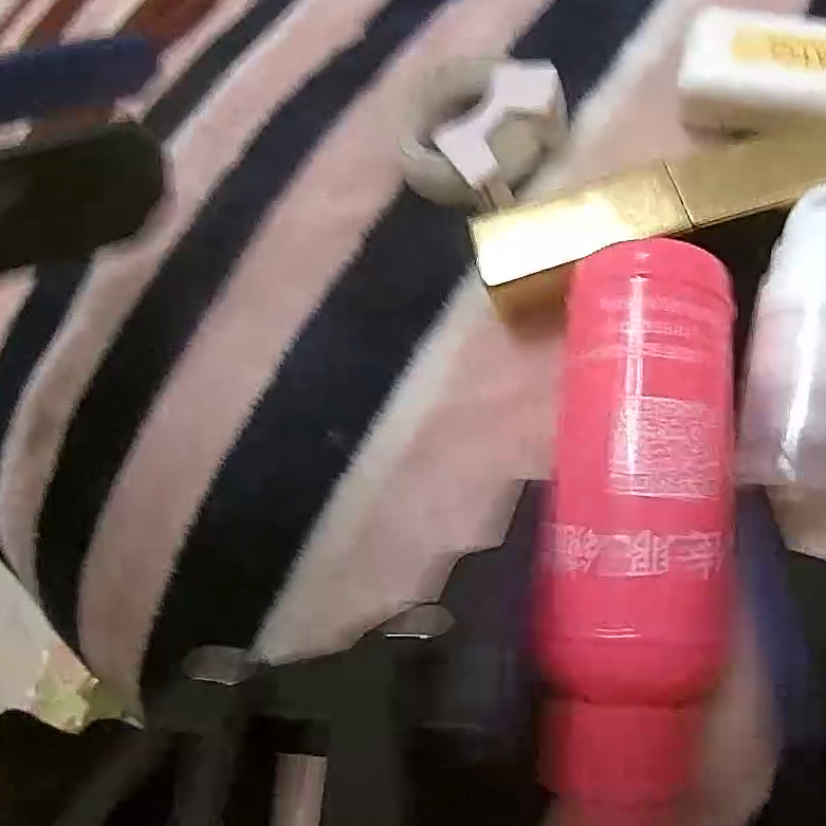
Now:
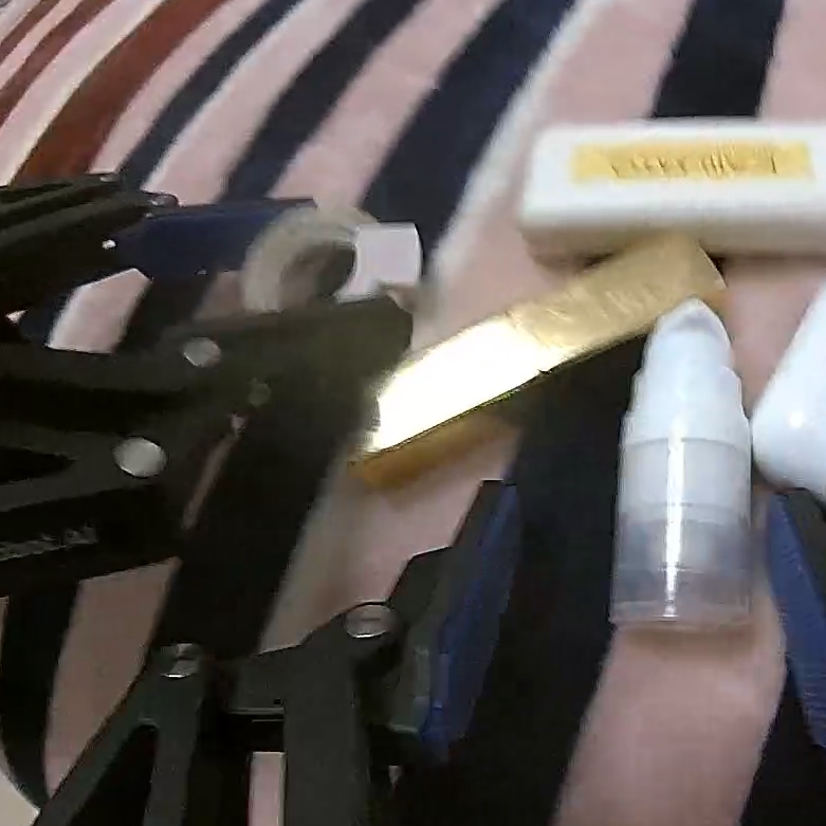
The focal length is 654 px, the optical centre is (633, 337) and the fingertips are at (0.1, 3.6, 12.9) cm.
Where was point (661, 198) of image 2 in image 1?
[816, 87]
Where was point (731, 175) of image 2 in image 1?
out of view
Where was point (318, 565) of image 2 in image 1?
[427, 389]
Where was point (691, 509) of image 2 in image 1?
[820, 377]
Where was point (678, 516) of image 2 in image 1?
[807, 383]
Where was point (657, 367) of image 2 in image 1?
[798, 239]
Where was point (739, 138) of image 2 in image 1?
out of view
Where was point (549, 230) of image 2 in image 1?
[704, 98]
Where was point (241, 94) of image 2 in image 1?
out of view
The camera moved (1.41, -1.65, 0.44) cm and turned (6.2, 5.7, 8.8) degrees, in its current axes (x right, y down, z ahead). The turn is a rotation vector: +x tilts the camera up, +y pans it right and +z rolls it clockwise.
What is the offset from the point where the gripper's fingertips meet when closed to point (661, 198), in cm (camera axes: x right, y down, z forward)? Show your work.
In image 1: (816, 87)
Lens distortion: too large to triangulate
Depth ≈ 14.9 cm
Right of the camera = (x − centre x) × depth ÷ focal length = (661 − 633) × 14.9 ÷ 654 = 0.6 cm
Down from the camera = (y − centre y) × depth ÷ focal length = (198 − 337) × 14.9 ÷ 654 = -3.2 cm
Offset = (right, down, depth) − fingertips = (0.6, -3.2, 14.9) − (0.1, 3.6, 12.9) = (0.5, -6.8, 2.0) cm
Between the fingers? no
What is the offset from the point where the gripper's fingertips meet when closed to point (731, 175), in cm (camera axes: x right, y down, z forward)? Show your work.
In image 1: out of view, so can't triangulate
Depth ≈ 15.0 cm
Right of the camera = (x − centre x) × depth ÷ focal length = (731 − 633) × 15.0 ÷ 654 = 2.2 cm
Down from the camera = (y − centre y) × depth ÷ focal length = (175 − 337) × 15.0 ÷ 654 = -3.7 cm
Offset = (right, down, depth) − fingertips = (2.2, -3.7, 15.0) − (0.1, 3.6, 12.9) = (2.1, -7.3, 2.1) cm
Between the fingers? no
